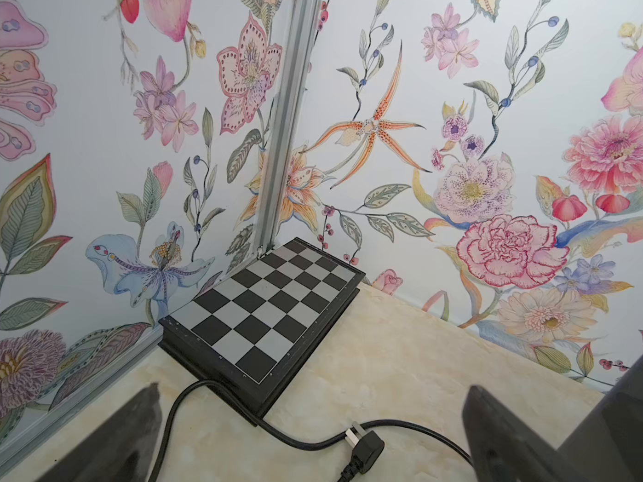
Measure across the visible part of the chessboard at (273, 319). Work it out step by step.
Actual size ≈ 16.2 cm
Opposite edges: (222, 280), (313, 350)
Size in the image = sqrt((313 - 222)^2 + (350 - 280)^2) = 115 px
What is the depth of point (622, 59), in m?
0.403
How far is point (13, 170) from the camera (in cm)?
23.9
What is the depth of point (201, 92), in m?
0.386
